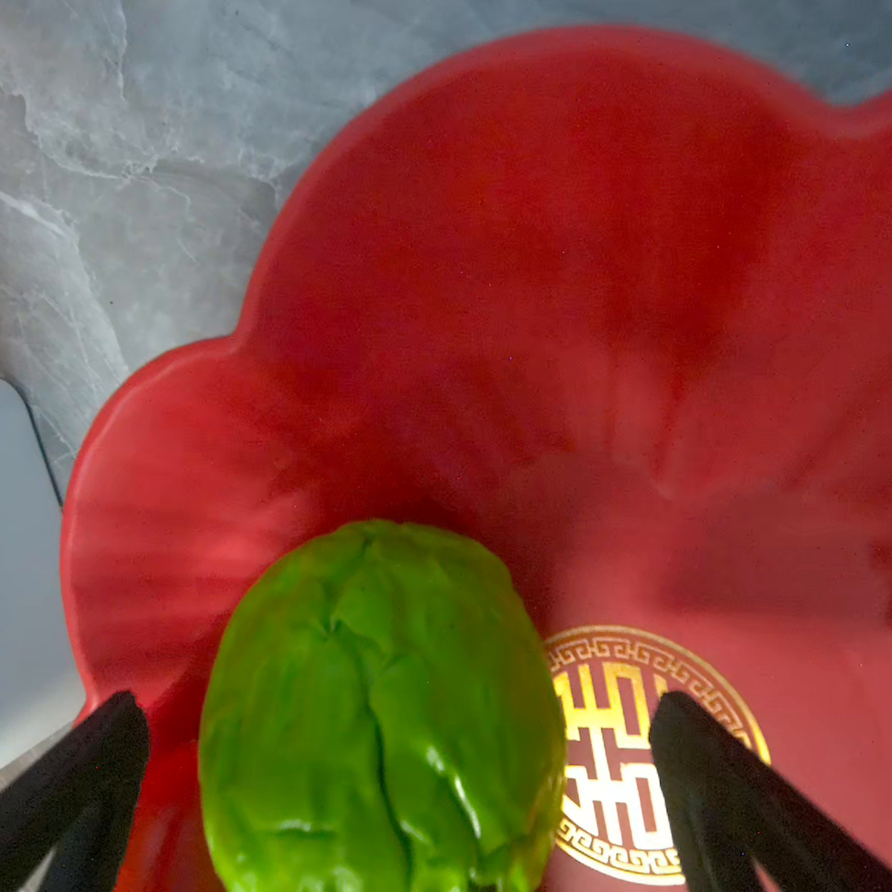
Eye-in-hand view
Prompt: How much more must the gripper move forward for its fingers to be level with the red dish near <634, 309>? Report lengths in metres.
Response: 0.026 m in the pointing direction.

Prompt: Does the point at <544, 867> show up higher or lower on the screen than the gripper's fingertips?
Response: The point at <544, 867> is lower in the shot.

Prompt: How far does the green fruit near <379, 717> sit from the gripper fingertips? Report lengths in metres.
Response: Roughly 0.020 m.

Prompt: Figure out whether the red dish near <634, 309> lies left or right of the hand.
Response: Confirmed: right.

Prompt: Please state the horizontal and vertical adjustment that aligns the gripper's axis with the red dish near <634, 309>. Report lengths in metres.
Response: It's 0.042 m right and 0.066 m up.

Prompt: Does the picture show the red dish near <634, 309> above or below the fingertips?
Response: The red dish near <634, 309> appears above the fingertips in the picture.

